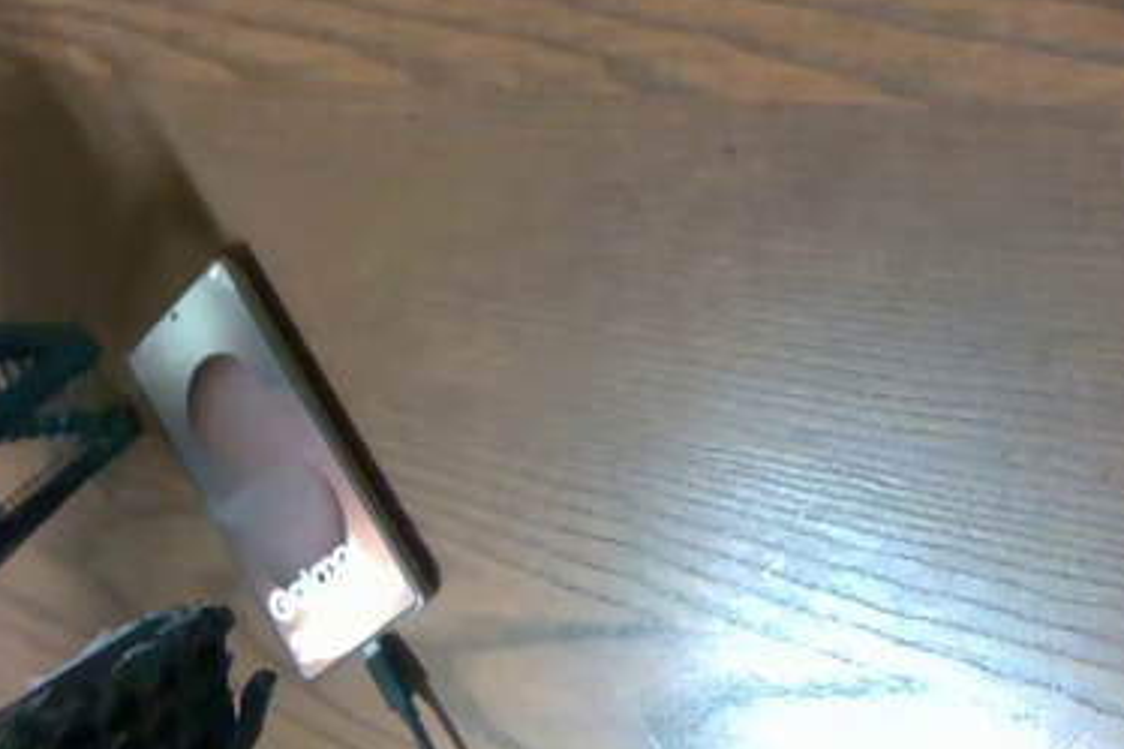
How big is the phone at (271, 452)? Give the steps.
True span ~ 15.9 cm
Edges: (182, 295), (374, 632)
Span in the image = sqrt((374 - 182)**2 + (632 - 295)**2) = 388 px
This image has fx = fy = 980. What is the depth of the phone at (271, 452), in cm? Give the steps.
Depth = focal length * true span / span in the image = 980 * 15.9 / 388 = 40.2 cm
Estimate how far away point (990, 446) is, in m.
0.29
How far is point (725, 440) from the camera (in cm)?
32.6
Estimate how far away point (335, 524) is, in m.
0.38
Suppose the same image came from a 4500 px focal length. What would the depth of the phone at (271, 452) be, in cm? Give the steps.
Depth = focal length * true span / span in the image = 4500 * 15.9 / 388 = 184.4 cm
